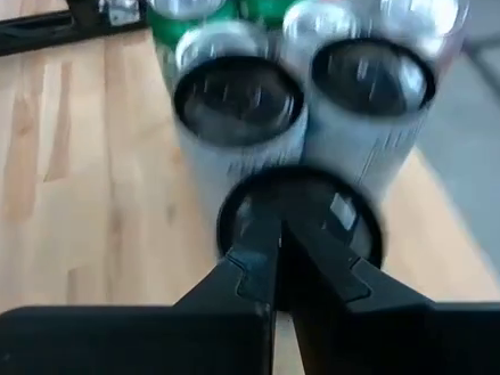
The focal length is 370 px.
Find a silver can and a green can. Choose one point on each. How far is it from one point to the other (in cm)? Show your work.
Silver can: pixel (424, 9), depth: about 23.7 cm
Green can: pixel (190, 0), depth: about 24.7 cm
Gap across the image: about 15.3 cm
Depth gap = 24.7 - 23.7 = 1.0 cm
Total distance = sqrt(gap across the image^2 + depth gap^2) = sqrt(15.3^2 + 1.0^2) = 15.3 cm
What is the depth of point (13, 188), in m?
0.483
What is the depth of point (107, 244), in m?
0.437
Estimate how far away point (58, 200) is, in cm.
47.1
